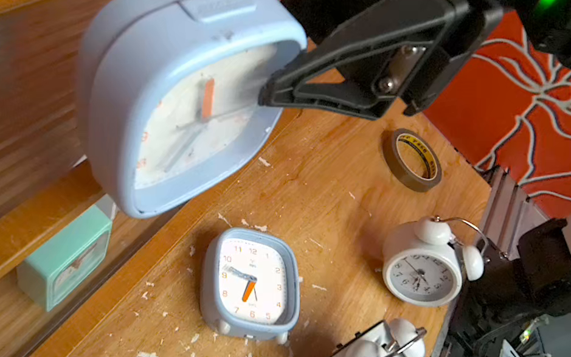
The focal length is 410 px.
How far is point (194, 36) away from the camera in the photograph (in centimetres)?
13.2

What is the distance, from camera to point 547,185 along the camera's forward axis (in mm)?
820

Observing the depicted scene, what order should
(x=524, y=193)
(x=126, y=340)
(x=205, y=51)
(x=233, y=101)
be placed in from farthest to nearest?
(x=524, y=193) > (x=126, y=340) > (x=233, y=101) > (x=205, y=51)

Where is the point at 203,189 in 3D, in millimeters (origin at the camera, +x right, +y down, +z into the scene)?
(-41, 5, 198)

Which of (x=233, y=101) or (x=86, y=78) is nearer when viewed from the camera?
(x=86, y=78)

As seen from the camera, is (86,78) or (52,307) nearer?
(86,78)

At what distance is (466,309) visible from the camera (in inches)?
22.35

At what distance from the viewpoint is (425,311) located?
1.747 feet

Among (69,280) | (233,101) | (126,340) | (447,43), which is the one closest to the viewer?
(233,101)

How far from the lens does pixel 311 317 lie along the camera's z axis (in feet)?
1.432

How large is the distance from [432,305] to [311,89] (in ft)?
1.257

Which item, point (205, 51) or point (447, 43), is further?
point (447, 43)

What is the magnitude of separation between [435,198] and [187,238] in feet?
1.382

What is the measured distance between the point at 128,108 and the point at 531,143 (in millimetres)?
829

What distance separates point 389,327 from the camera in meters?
0.373

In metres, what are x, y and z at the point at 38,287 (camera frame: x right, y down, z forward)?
(-0.168, 0.069, 0.256)

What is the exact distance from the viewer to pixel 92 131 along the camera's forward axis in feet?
0.472

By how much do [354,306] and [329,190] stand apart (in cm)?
14.2

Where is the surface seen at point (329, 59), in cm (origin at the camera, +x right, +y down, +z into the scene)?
(1.7, -4.7, 17.7)

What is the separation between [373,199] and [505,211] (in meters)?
0.307

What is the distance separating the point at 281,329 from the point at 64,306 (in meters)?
0.185

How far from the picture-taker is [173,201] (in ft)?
0.604

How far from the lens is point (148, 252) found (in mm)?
347
